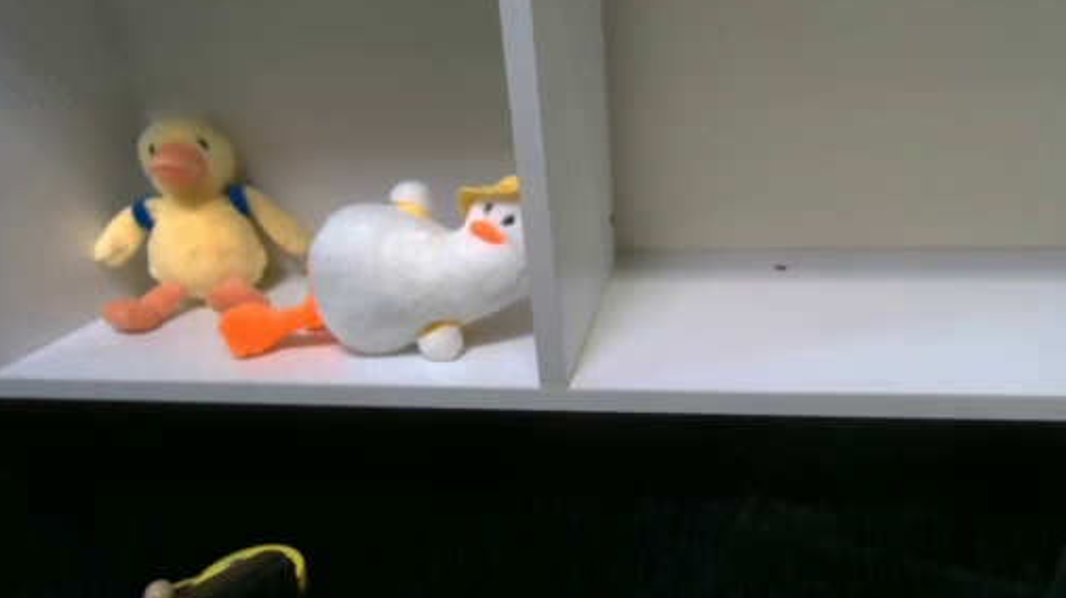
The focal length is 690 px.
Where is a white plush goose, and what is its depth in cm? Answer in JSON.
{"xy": [405, 274], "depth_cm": 33.1}
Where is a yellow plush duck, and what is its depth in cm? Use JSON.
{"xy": [178, 226], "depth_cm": 41.2}
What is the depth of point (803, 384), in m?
0.318
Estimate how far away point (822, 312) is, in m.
0.390
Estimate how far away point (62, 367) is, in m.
0.365
